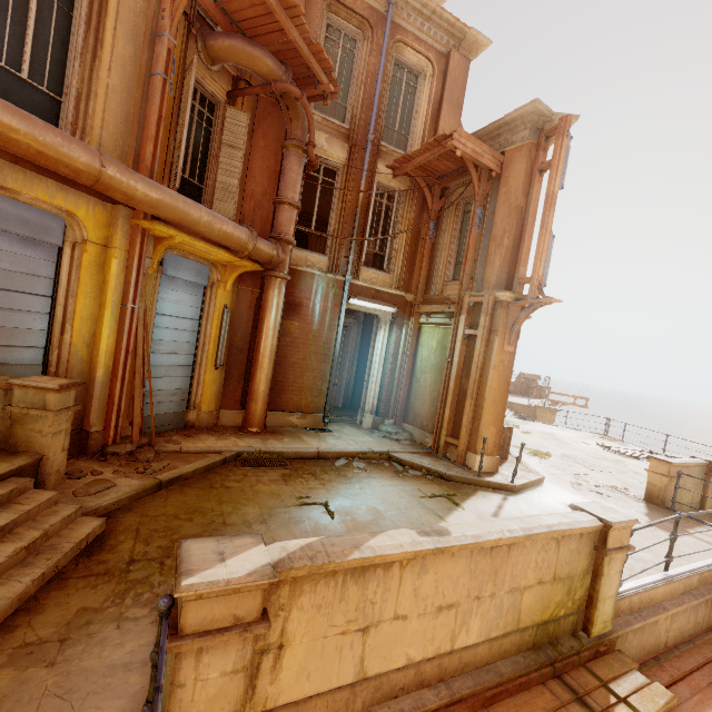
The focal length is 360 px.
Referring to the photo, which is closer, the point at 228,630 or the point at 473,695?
the point at 228,630

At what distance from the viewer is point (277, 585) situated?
2.63 meters

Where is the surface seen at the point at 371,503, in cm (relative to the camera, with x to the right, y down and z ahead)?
(28, 270, 653)

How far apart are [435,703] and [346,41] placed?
46.9 feet

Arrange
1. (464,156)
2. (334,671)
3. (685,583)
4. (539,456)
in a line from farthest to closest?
1. (539,456)
2. (464,156)
3. (685,583)
4. (334,671)

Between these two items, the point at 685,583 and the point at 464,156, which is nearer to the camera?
the point at 685,583

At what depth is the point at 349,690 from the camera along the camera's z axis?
3004 mm

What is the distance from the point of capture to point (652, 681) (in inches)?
189

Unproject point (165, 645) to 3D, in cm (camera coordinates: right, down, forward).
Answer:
(-117, 178, 218)

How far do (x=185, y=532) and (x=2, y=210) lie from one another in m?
5.17

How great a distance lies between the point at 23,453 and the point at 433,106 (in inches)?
523

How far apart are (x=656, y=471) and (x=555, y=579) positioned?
733 centimetres

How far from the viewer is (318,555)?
9.11ft

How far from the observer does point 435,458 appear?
949 centimetres

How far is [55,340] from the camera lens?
5836mm

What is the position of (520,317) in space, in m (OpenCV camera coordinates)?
(4.00, -0.94, 8.68)

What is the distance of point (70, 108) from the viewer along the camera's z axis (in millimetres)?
5699

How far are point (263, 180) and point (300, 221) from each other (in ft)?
29.2

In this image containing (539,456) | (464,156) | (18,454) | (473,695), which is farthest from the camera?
(539,456)

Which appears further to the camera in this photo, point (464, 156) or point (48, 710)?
point (464, 156)

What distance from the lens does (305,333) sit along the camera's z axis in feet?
33.2

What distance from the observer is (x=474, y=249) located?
981 centimetres

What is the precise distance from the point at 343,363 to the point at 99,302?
856 centimetres
